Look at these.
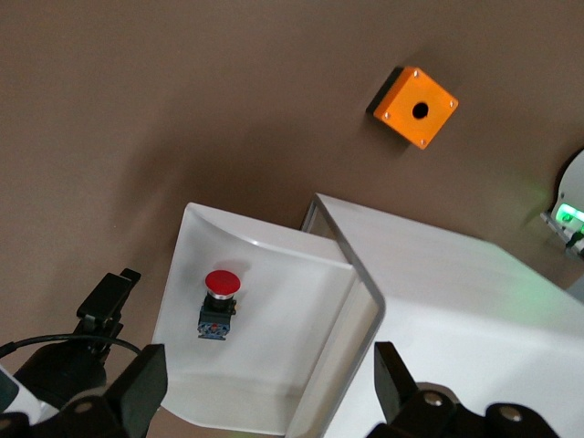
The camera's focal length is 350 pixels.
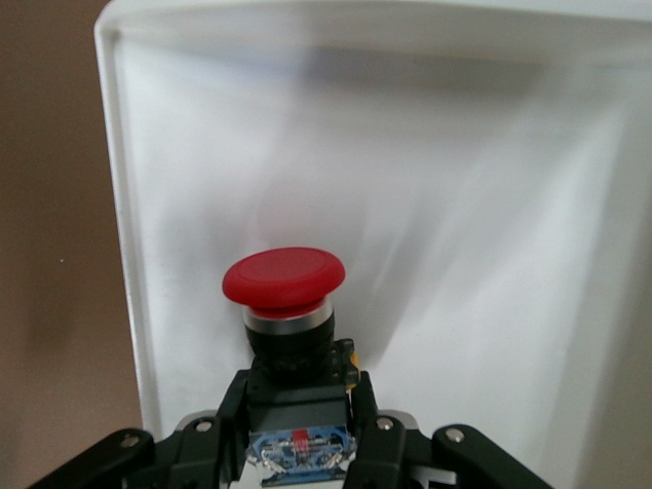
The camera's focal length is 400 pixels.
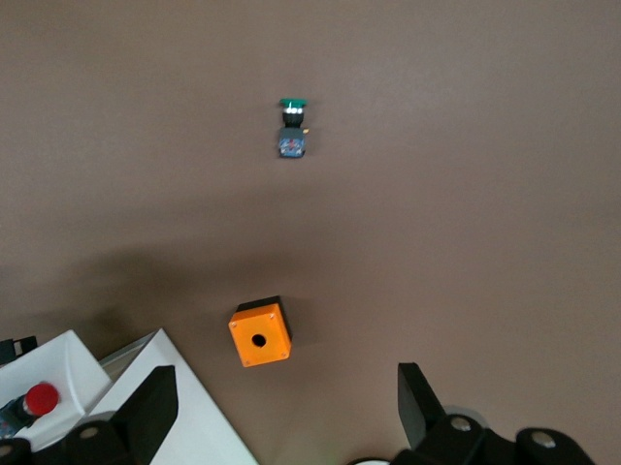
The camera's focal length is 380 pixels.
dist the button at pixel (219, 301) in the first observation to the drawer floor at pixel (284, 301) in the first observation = 84 millimeters
